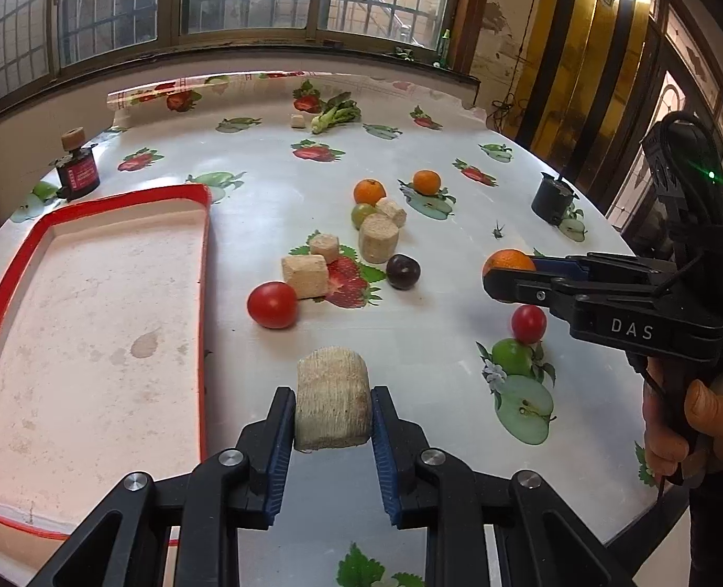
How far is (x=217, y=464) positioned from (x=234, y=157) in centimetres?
42.2

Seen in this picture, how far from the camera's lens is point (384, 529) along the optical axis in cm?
13.8

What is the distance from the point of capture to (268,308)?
19.8 cm

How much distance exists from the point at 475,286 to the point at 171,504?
285 millimetres

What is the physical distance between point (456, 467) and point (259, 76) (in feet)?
2.145

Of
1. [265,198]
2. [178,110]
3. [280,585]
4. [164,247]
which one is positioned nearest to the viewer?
[280,585]

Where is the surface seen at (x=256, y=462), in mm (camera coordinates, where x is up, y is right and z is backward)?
(-44, -27, -73)

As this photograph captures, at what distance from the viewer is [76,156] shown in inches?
10.41

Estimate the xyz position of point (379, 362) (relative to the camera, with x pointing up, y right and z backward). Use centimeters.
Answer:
(-4.6, 1.2, -21.3)

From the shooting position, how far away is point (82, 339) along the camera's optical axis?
0.552ft

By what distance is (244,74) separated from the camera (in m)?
0.477

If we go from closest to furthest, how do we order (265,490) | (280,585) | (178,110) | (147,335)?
(265,490)
(280,585)
(147,335)
(178,110)

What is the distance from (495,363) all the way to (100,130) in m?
1.709

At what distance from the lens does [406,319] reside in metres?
0.244

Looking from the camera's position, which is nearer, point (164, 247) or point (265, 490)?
point (265, 490)

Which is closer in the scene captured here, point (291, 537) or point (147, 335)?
point (291, 537)

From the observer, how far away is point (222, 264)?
24.9 centimetres

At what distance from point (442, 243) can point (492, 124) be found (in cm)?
146.9

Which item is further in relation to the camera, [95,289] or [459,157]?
[459,157]

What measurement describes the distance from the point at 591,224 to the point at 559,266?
36.2cm

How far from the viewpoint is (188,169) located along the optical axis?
1.171ft

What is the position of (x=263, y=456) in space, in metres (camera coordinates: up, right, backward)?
(-0.044, -0.026, -0.076)

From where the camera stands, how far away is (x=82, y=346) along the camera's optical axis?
0.164m
